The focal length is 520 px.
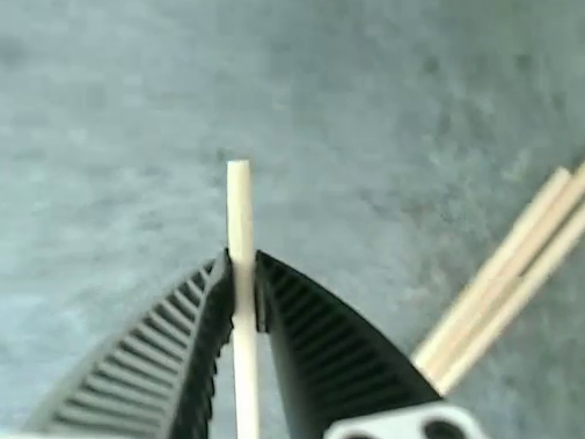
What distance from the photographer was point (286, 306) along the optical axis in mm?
114

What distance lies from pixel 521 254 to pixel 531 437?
0.08 m

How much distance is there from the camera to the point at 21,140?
20.5 cm

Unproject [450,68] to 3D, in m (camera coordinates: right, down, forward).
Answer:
(0.055, -0.053, 0.182)

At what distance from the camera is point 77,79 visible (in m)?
0.20

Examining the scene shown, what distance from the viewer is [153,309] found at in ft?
0.34

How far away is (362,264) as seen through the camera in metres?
0.20

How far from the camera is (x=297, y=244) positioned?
8.10 inches

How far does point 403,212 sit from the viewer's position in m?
0.20

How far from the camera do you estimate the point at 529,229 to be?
19.6 centimetres

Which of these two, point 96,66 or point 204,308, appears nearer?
point 204,308

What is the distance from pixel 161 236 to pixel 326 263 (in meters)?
0.07

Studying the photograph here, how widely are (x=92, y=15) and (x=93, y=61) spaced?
0.054ft

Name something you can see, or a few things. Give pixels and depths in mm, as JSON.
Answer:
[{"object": "single stick", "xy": [239, 204], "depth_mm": 135}]

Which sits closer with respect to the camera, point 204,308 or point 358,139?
point 204,308

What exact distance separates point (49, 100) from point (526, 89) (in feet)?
0.57

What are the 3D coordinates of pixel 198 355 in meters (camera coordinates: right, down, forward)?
(-0.018, 0.025, 0.099)
